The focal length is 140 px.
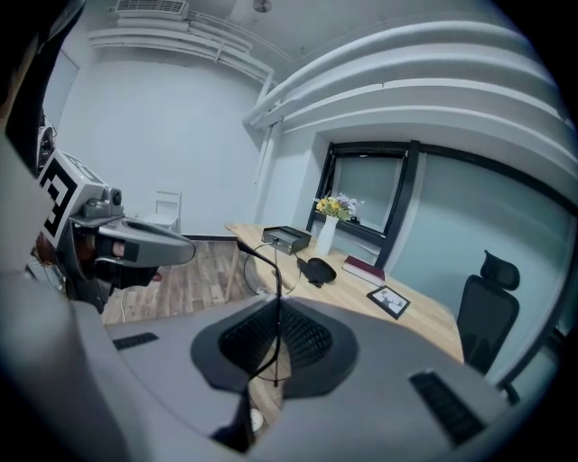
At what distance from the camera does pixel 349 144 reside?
49.88 inches

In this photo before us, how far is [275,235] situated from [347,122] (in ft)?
3.945

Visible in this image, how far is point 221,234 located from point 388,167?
94.31 inches

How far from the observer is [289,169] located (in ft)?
5.260

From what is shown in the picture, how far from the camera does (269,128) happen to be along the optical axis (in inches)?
64.68

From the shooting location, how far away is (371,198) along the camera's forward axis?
122.7cm

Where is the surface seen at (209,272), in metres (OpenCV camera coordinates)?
(-0.871, 0.486, 1.408)

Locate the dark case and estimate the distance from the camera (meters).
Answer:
[318, 269], 0.579 meters

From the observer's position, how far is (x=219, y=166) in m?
1.745

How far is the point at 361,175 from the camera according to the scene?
128.6 cm

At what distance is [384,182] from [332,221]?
0.853 meters

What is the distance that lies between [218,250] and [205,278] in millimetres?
665

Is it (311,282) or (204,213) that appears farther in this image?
(204,213)

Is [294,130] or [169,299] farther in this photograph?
[294,130]

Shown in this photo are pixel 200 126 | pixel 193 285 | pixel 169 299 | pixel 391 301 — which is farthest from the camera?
pixel 200 126

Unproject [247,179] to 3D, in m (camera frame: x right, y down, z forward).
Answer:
(-0.598, -0.795, 2.021)

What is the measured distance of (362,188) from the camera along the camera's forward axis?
50.96 inches

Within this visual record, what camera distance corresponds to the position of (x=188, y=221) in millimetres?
1764
